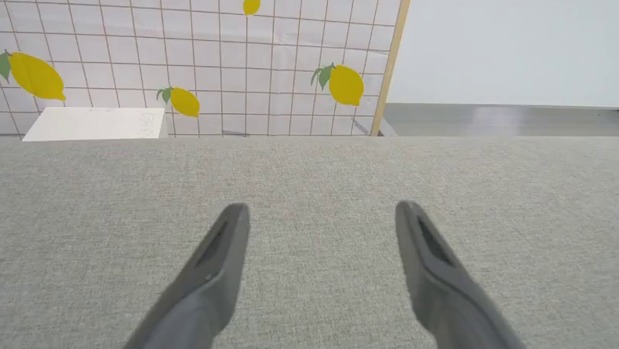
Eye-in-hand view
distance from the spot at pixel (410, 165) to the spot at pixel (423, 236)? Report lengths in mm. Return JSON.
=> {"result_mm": 213}
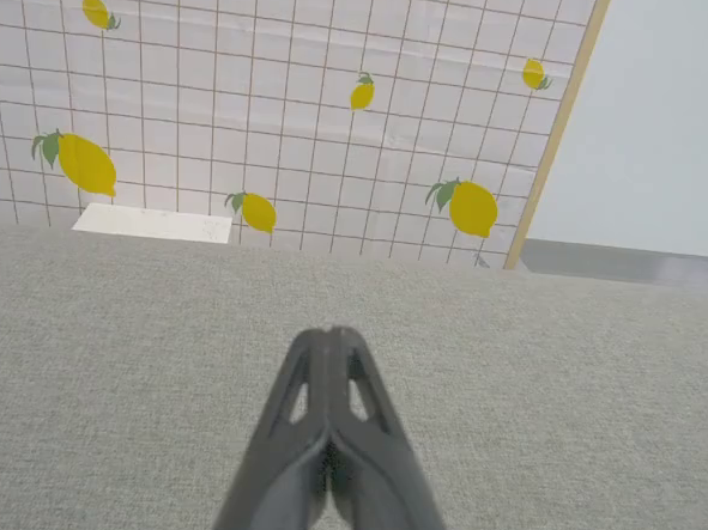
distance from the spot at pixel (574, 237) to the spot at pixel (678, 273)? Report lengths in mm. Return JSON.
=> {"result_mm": 253}
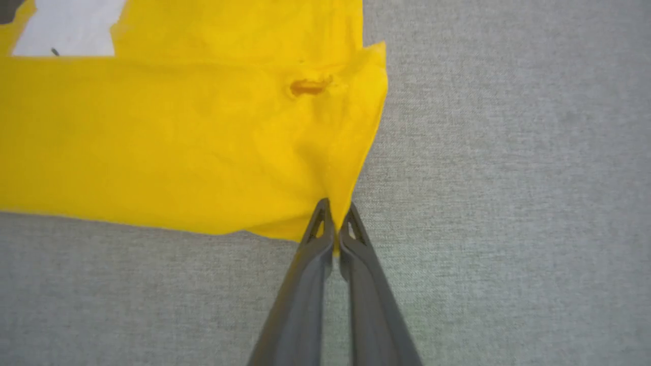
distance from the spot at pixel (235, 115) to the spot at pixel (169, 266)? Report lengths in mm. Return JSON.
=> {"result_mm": 77}
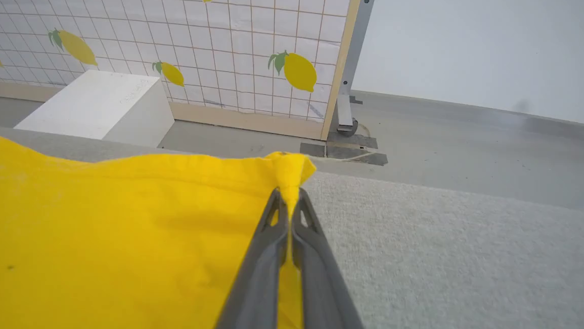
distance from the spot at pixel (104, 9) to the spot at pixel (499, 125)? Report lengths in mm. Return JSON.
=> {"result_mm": 1203}
